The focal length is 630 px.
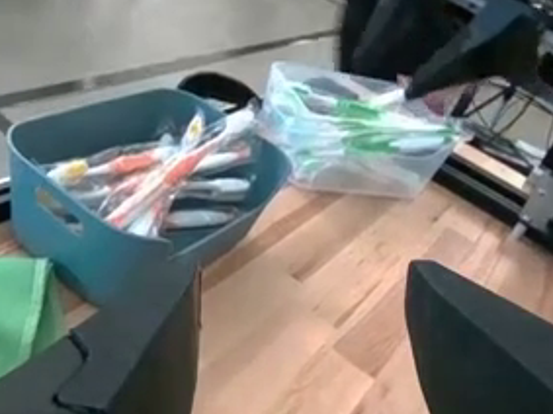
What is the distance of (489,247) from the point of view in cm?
70.4

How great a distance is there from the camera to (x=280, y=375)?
1.432 ft

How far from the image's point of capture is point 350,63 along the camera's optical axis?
401 mm

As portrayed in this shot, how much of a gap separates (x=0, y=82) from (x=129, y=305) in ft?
8.163

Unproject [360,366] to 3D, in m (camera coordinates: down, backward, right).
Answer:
(0.117, -0.475, 0.061)

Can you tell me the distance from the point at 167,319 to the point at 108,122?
1.459ft

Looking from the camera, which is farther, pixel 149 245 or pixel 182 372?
pixel 149 245

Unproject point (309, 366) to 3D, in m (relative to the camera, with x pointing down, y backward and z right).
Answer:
(0.113, -0.456, 0.023)

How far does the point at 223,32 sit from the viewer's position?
144.62 inches

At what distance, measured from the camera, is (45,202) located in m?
0.400

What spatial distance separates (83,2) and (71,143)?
3090mm

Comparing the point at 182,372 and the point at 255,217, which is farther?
the point at 255,217

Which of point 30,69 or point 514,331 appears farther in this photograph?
point 30,69

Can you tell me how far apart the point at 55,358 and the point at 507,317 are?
5.5 cm

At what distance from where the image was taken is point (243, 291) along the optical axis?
49.3 cm

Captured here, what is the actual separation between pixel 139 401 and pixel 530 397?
0.135 feet

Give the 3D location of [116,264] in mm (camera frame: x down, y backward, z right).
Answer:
(36, -396, -101)

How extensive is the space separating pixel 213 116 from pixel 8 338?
0.266 metres

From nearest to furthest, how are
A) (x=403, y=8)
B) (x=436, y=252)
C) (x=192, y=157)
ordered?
(x=403, y=8) < (x=192, y=157) < (x=436, y=252)

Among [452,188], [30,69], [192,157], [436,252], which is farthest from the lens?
[30,69]

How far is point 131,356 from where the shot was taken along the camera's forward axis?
0.228 feet

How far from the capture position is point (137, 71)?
280.6 centimetres

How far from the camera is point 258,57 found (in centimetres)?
348.8
